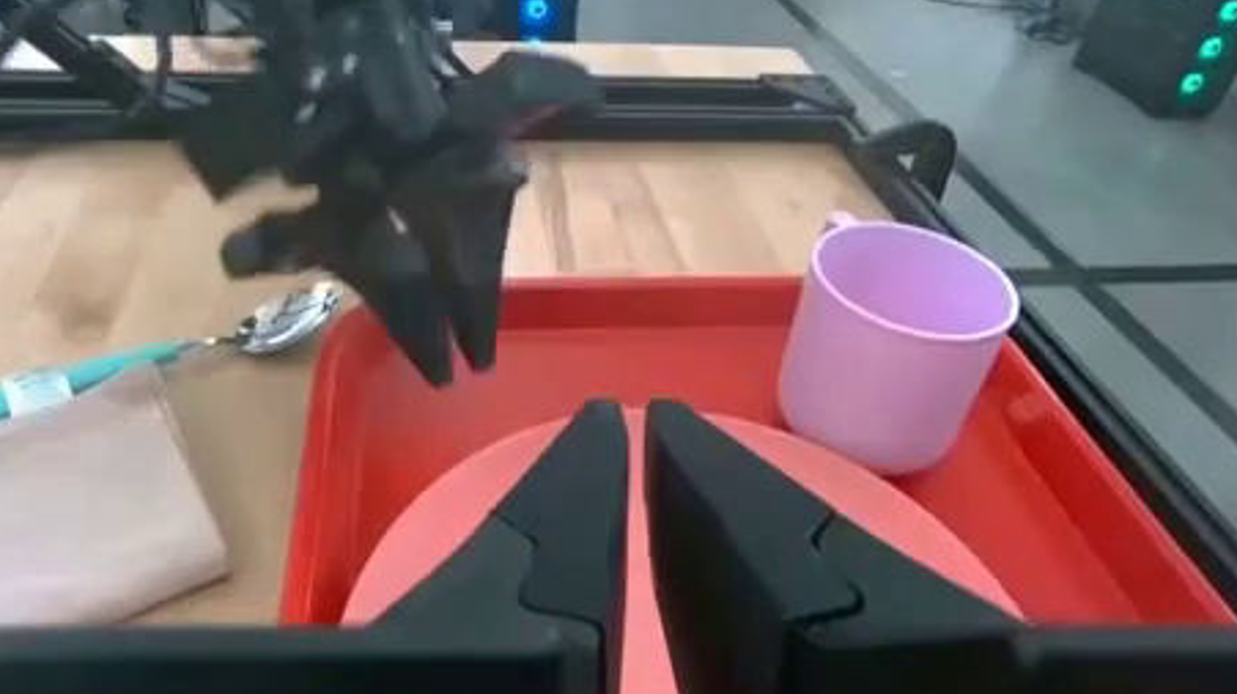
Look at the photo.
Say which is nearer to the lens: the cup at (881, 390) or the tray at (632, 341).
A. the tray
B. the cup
B
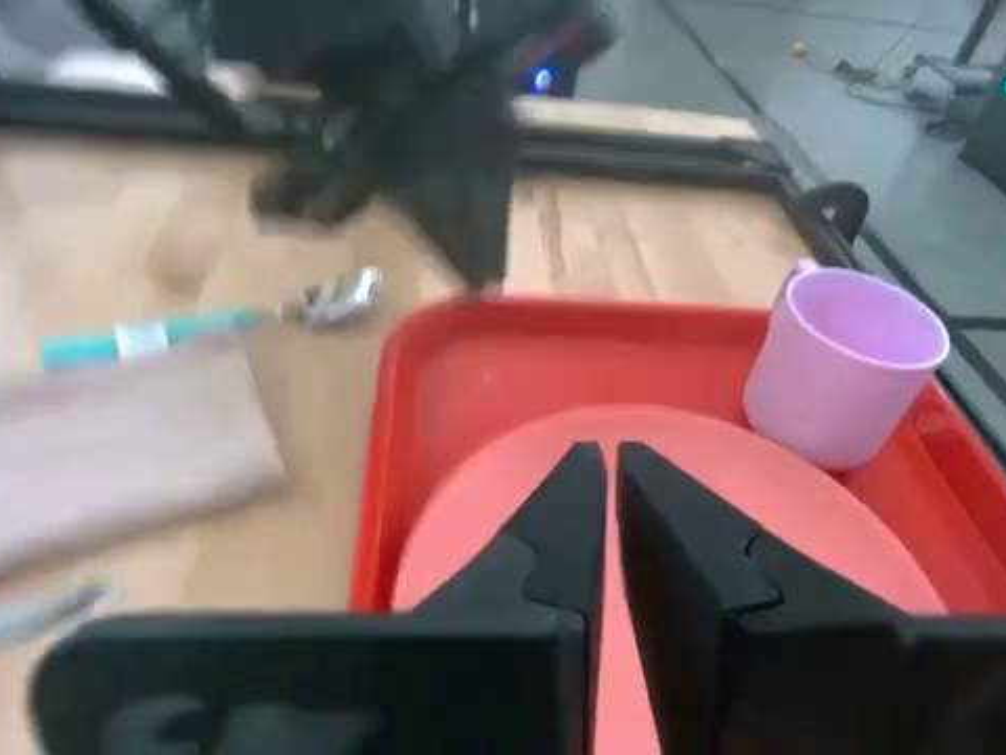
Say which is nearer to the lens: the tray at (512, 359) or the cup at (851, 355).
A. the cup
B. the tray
A
